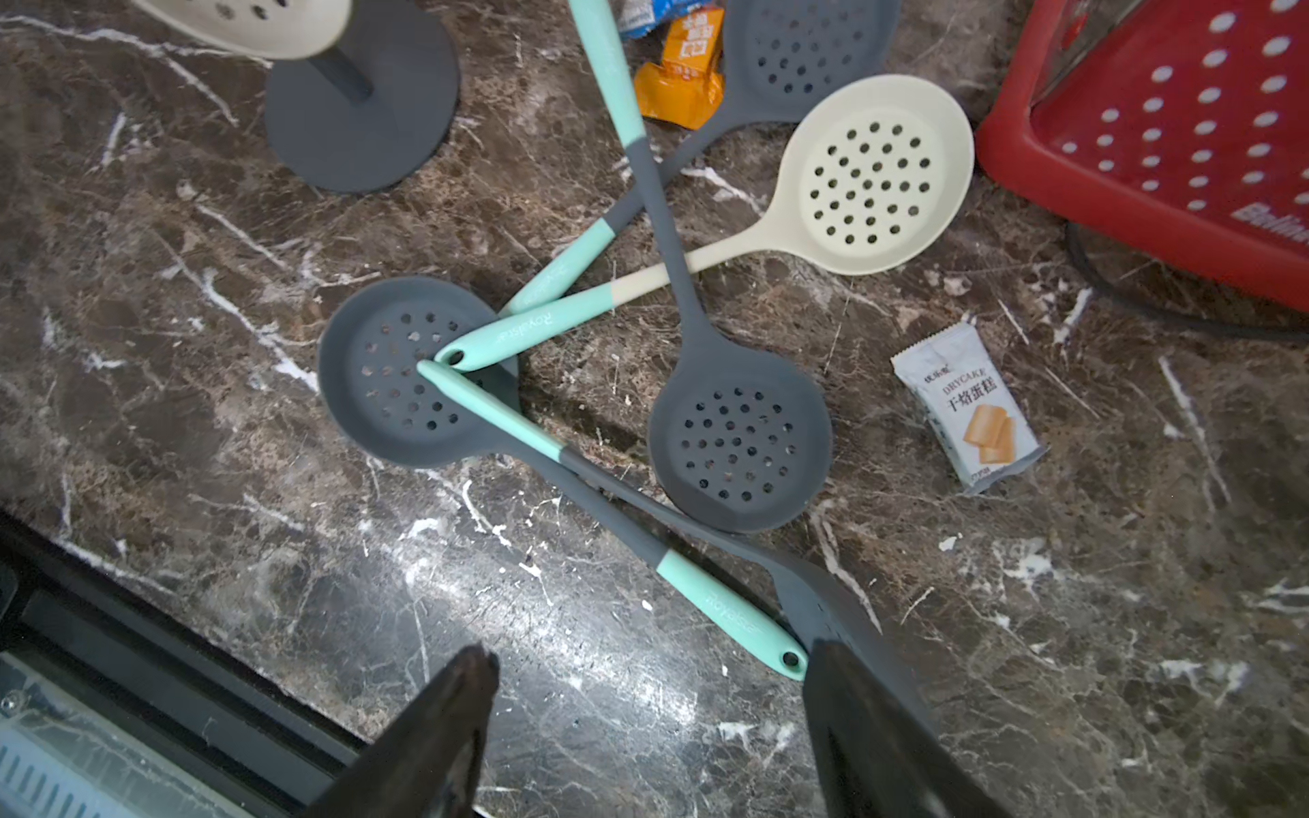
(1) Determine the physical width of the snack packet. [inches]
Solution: 1.9 inches.
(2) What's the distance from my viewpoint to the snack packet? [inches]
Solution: 10.3 inches.
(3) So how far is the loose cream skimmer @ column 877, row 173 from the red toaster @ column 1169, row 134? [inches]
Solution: 4.9 inches.
